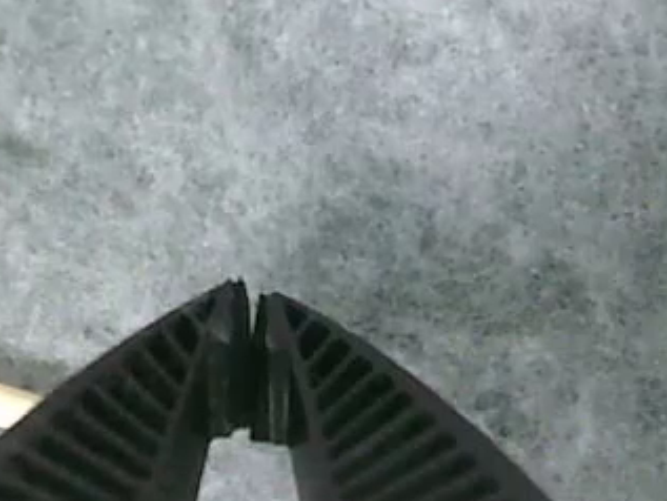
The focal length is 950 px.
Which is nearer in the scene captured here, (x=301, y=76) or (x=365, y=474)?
(x=365, y=474)

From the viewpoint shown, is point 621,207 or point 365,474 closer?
point 365,474

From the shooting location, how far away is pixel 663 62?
14.1 cm

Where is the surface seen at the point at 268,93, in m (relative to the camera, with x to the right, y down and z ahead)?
(-0.010, -0.023, 0.140)

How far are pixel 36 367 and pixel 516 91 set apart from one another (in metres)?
0.082

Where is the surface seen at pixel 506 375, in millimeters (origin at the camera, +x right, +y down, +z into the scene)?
(26, 19, 144)

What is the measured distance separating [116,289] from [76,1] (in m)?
0.043

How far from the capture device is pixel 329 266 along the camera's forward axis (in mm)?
143

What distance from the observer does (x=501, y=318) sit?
0.144m

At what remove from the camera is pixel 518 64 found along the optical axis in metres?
0.141

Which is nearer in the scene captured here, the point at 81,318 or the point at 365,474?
the point at 365,474

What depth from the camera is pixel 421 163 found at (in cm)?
14.2

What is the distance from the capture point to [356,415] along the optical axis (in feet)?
0.350

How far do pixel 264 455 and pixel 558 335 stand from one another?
0.155 feet

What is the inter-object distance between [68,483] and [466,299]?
7.0 centimetres

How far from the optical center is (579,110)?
0.142 metres

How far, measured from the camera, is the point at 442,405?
104 mm

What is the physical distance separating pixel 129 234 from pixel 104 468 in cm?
5.4

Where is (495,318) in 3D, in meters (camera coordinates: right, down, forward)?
(0.024, 0.010, 0.144)

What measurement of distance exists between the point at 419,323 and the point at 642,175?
40 millimetres

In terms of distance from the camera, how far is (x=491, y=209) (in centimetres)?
14.3
